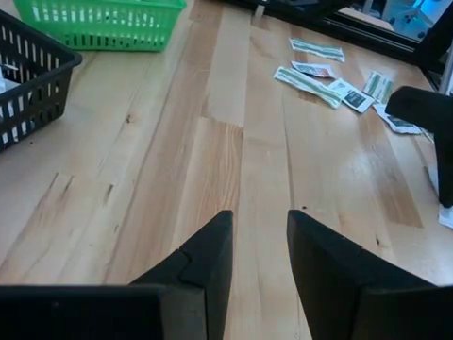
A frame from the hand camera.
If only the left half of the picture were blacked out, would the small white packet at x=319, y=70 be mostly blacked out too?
no

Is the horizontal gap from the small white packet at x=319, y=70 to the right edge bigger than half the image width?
no

